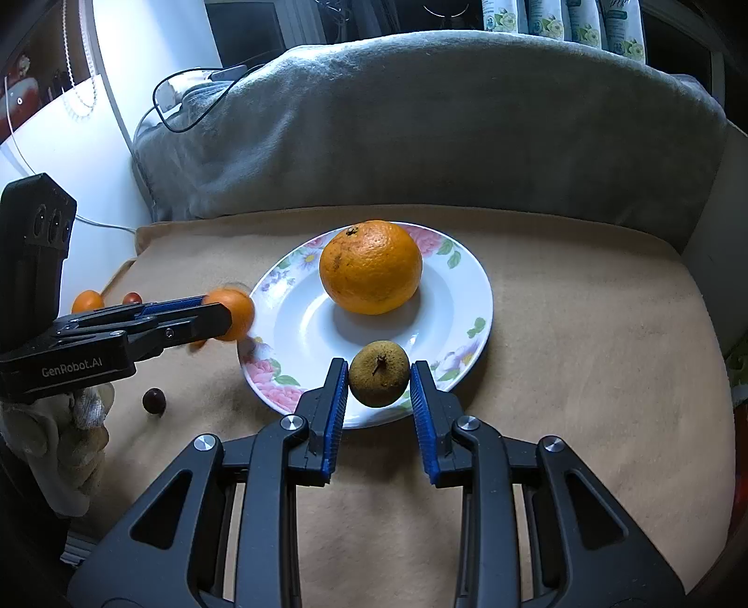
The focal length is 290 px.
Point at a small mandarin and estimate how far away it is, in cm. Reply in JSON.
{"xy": [233, 314], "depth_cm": 15.5}
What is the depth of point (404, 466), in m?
0.139
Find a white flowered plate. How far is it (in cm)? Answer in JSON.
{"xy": [481, 290], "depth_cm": 18.0}
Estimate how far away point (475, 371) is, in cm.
17.0
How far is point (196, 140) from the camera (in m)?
0.278
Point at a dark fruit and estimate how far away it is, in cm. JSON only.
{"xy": [154, 401], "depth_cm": 17.8}
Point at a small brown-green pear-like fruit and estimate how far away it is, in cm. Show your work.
Pixel: (378, 380)
Endpoints: (379, 340), (379, 408)
Size in pixels = 408 − 340 = 68 px
Physical size ≈ 2.9 cm
Distance from the camera = focal length × physical size / size in pixels = 290 × 2.9 / 68 = 12.4 cm
